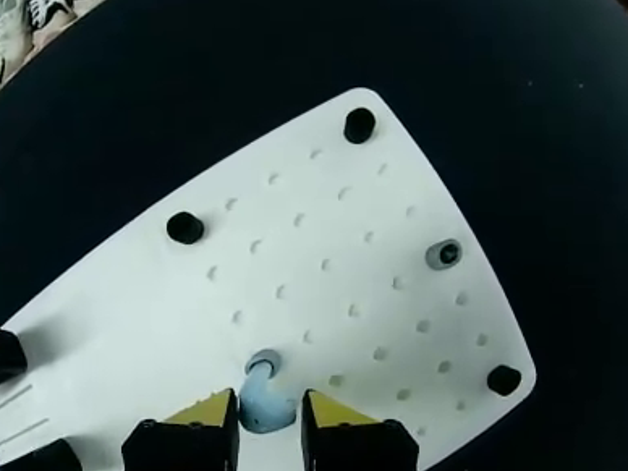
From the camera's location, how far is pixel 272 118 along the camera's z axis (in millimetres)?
147

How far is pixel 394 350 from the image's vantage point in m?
0.12

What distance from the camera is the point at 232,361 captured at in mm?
123

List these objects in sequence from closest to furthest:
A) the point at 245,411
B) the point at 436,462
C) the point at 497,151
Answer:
the point at 245,411 → the point at 436,462 → the point at 497,151

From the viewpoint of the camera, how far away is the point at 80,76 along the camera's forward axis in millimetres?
155

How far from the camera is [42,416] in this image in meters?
0.12

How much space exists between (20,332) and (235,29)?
19.8 centimetres

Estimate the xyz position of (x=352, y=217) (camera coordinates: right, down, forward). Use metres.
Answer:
(0.015, -0.007, 0.133)

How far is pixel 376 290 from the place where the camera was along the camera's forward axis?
0.13 metres

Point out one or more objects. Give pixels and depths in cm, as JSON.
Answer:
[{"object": "small blue earbud", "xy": [261, 403], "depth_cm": 8.3}]

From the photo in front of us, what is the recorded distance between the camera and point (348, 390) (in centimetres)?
12.2

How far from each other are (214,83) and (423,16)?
12.3 centimetres

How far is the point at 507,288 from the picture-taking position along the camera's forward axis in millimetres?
136

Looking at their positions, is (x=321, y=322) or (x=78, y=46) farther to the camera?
(x=78, y=46)

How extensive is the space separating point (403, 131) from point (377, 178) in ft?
0.09

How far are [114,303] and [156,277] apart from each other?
24 mm

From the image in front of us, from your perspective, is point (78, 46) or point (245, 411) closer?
point (245, 411)

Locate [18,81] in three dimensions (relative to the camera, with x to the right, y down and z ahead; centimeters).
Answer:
(-20.5, -11.9, 15.8)
